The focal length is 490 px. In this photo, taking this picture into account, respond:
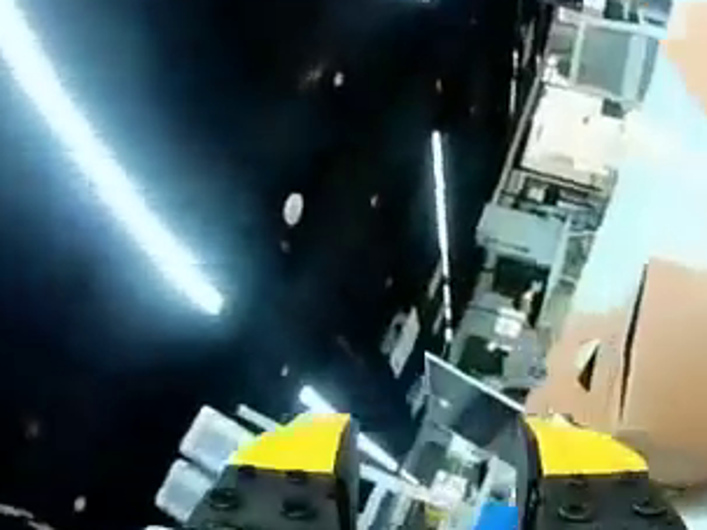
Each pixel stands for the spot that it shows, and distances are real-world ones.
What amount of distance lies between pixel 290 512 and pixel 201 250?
294.1cm

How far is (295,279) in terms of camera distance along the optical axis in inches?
149.60

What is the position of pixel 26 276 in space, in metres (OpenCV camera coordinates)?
(-1.518, 0.115, 1.913)

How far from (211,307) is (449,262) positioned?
2919mm

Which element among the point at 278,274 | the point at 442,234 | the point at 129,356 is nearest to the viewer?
the point at 129,356

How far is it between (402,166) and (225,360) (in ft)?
7.81

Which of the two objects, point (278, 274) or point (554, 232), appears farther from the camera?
point (554, 232)

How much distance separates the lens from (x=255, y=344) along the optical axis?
3650mm

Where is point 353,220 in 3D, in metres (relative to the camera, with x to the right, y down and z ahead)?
(-0.001, -0.374, 4.167)

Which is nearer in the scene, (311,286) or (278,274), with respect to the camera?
(278,274)

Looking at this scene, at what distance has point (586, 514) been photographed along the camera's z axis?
0.07 m

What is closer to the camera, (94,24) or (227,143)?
(94,24)

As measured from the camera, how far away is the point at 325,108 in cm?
334.7

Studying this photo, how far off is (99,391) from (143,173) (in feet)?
4.12

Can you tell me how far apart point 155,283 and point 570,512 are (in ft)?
9.25

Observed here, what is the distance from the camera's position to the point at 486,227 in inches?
196.28

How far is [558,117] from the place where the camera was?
14.395 ft

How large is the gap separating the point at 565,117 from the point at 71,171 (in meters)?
4.28

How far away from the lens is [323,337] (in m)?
4.41

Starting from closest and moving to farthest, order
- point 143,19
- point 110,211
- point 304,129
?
point 143,19, point 110,211, point 304,129

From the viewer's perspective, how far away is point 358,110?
143.88 inches

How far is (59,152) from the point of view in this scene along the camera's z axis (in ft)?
6.08

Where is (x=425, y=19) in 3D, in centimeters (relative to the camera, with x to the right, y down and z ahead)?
(59.3, -215.0, 391.3)
